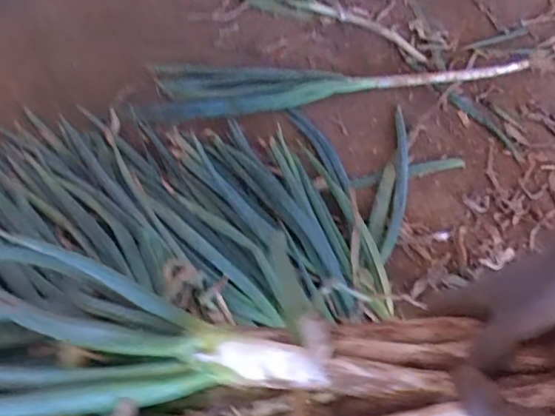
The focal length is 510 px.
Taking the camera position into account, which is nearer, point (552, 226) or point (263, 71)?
point (552, 226)

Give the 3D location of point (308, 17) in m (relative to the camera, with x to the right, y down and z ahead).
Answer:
(0.072, -0.439, 1.178)

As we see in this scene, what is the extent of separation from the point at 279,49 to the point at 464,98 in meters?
0.413

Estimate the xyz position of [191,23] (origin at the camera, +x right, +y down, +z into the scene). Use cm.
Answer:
(-20.2, -43.4, 120.1)

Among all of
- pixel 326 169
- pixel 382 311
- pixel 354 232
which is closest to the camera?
pixel 382 311

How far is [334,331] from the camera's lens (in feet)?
1.511

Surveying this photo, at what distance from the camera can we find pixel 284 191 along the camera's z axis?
91.9 centimetres

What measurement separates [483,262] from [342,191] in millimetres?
275

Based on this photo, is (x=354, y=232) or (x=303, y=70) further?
(x=303, y=70)

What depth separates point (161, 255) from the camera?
0.726 m

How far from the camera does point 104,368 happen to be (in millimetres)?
482

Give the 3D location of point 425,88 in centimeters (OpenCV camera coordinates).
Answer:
(32.1, -25.8, 110.6)

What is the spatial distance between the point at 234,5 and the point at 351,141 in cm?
46.0

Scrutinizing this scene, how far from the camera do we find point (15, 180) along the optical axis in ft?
2.674

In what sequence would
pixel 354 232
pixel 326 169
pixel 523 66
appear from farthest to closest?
pixel 523 66, pixel 326 169, pixel 354 232

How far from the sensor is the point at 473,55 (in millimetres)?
1130

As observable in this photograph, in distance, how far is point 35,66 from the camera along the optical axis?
137.1cm

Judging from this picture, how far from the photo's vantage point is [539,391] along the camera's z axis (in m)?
0.358

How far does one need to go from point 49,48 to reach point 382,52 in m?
0.889

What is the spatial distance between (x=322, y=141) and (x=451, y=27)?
468 mm

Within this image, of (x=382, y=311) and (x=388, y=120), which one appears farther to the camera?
(x=388, y=120)

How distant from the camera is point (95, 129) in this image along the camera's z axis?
1005 millimetres

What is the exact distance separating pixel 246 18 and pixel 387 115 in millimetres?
412
